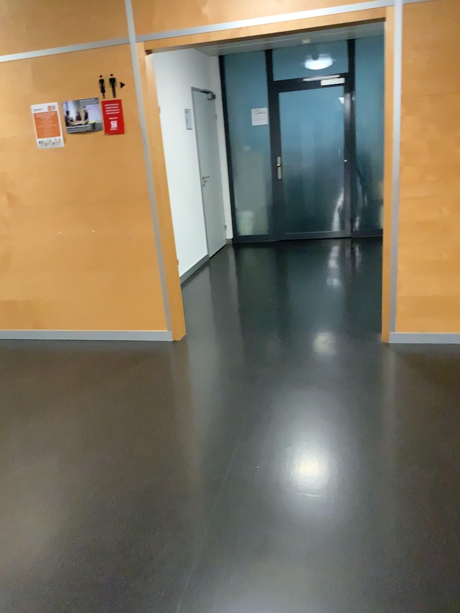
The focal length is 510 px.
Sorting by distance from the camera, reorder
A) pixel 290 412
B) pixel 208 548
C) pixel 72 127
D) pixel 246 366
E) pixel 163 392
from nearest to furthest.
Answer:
pixel 208 548 < pixel 290 412 < pixel 163 392 < pixel 246 366 < pixel 72 127

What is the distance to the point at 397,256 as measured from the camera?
10.8 ft

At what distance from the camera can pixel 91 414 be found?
2867 mm

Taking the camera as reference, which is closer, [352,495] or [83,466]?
[352,495]

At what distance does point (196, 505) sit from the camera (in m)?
2.06

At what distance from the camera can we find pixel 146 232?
143 inches

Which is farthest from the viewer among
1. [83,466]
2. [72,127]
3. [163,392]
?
[72,127]

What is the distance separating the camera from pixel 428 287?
3.33 meters

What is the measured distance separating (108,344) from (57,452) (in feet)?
4.67

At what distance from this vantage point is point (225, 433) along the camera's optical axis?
101 inches

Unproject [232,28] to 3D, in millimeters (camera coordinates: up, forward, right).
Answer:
(1662, 3107, 21)

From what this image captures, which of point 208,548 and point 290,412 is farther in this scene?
point 290,412

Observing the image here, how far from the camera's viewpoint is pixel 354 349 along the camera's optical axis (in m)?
3.44

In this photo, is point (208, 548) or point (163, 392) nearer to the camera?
point (208, 548)

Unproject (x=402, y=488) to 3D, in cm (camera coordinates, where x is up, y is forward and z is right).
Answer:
(-76, 205, 70)

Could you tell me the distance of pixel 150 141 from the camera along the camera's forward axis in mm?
3459

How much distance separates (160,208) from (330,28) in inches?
62.4

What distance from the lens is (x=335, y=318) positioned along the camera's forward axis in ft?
13.2

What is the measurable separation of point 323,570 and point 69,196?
9.81ft

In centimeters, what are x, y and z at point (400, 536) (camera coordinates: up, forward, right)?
(-85, 181, 61)

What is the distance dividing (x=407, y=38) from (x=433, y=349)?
1903 millimetres

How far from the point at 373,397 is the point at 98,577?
1.67 meters

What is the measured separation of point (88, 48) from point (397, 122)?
2.06 meters
